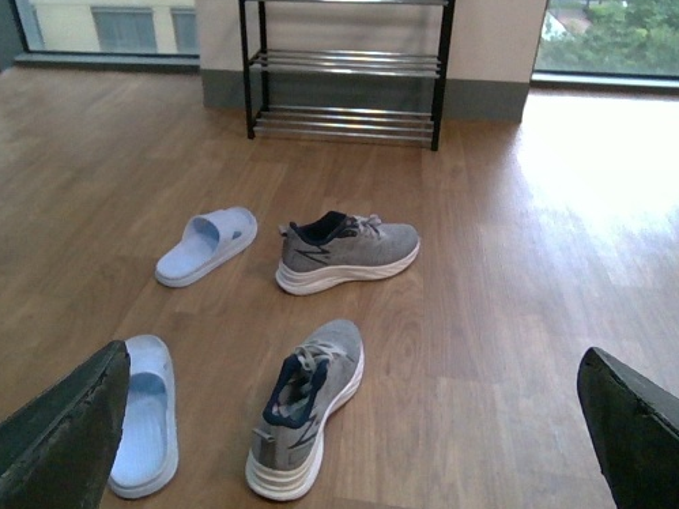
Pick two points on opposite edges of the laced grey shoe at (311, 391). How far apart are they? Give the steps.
Real span ~ 24.5 cm
Edges: (264, 496), (345, 319)
Apparent span = sqrt((345 - 264)**2 + (496 - 319)**2) = 195 px
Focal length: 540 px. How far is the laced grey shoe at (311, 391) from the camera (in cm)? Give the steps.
Distance = focal length * real span / apparent span = 540 * 24.5 / 195 = 67.8 cm
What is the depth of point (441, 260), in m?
1.006
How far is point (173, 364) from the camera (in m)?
0.786
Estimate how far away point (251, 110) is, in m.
1.510
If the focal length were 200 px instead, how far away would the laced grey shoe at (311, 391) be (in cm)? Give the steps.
Distance = focal length * real span / apparent span = 200 * 24.5 / 195 = 25.1 cm
